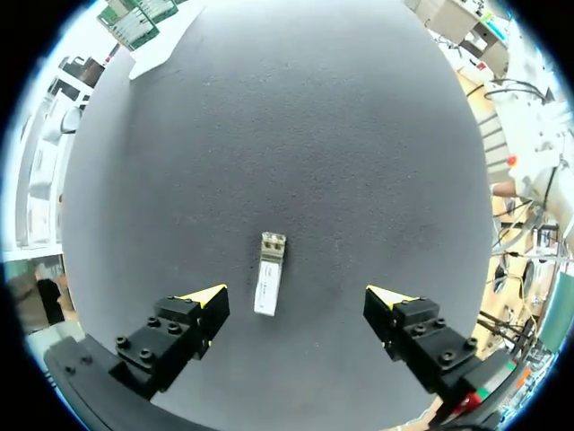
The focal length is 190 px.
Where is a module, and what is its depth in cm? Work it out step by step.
Location: (267, 274)
Opposite edges: (258, 272), (280, 275)
Size in pixels = sqrt((280 - 258)^2 + (275 - 272)^2) = 22 px
Physical size: about 1.4 cm
Distance from the camera = focal length * physical size / size in pixels = 190 * 1.4 / 22 = 12.1 cm
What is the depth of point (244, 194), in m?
0.126
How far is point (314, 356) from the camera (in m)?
0.120
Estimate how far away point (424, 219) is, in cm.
12.1
